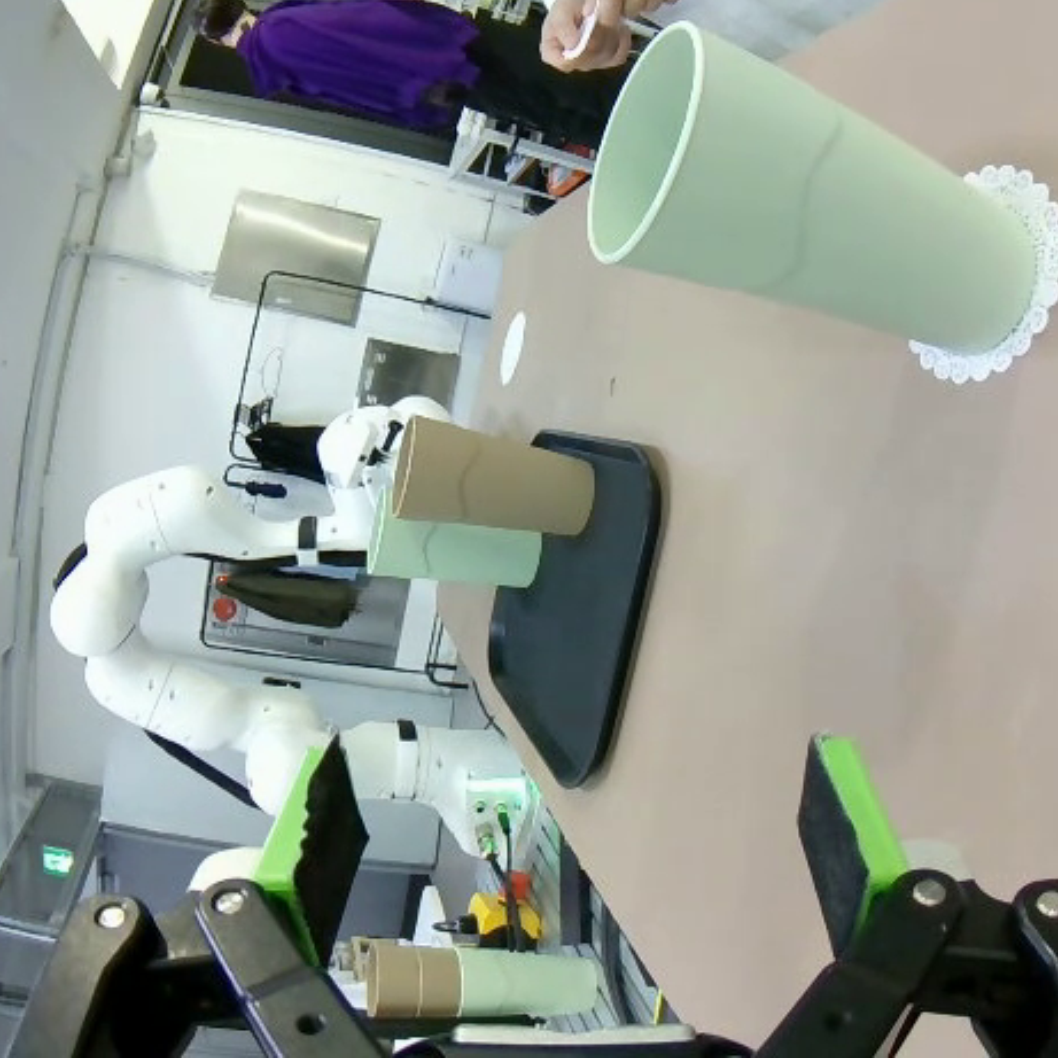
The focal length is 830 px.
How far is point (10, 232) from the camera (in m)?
2.845
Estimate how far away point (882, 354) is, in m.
0.366
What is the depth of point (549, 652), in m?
0.721
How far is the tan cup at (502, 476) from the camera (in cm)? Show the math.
True size ≈ 16.2 cm
Endpoints: (398, 467), (592, 485)
Apparent size = sqrt((592 - 398)^2 + (485 - 467)^2) = 195 px
Distance = focal length * true size / apparent size = 830 * 16.2 / 195 = 69.0 cm
